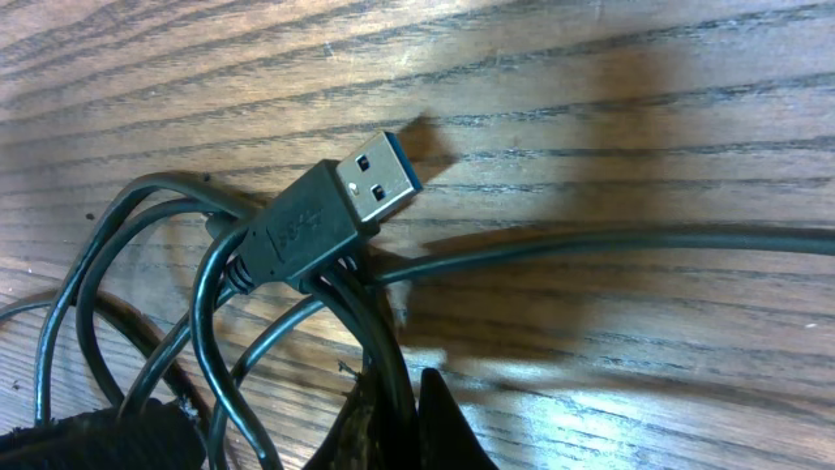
What's the minimum gripper opening that fits around the silver-ended USB plug in cm?
1.3
What depth does the camera see the silver-ended USB plug at in cm?
7.7
